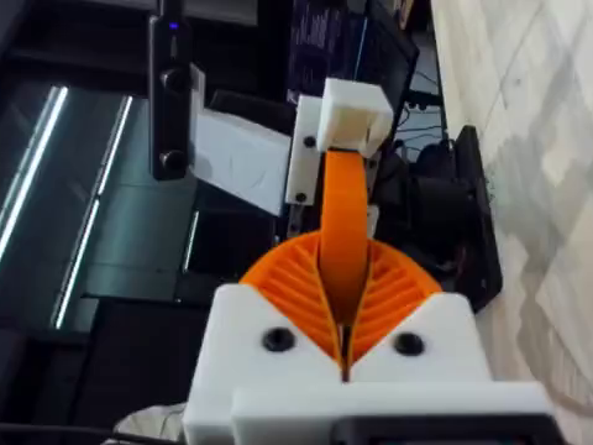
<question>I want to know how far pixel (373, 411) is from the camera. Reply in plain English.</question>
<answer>About 4 in.</answer>
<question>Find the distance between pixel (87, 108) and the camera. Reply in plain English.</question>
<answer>It's 132 in away.</answer>
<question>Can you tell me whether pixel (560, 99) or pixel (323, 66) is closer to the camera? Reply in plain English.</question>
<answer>Pixel (560, 99), by the look of it.</answer>
